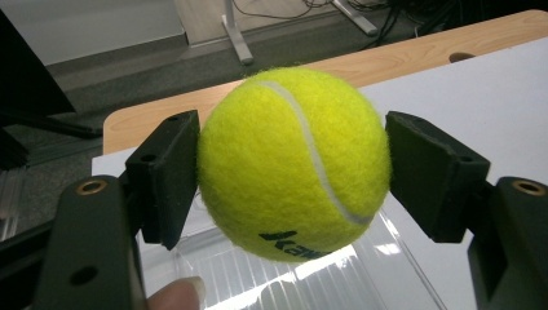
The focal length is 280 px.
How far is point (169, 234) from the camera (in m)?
0.080
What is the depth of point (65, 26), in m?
1.460
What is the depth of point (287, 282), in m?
0.224
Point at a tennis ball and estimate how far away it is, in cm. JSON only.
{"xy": [294, 156], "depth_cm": 6.5}
